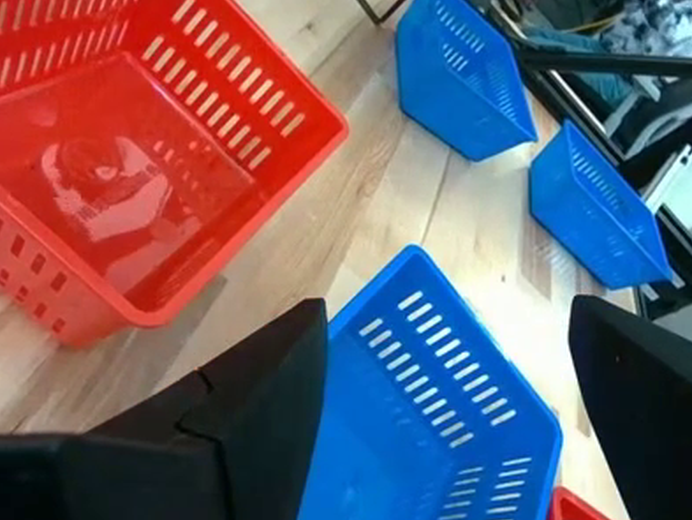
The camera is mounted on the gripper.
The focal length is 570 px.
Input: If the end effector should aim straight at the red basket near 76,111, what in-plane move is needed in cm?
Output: left: 14.7, up: 1.8
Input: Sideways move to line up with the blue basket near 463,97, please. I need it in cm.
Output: right: 4.1
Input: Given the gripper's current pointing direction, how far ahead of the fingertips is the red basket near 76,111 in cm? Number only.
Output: 14.5
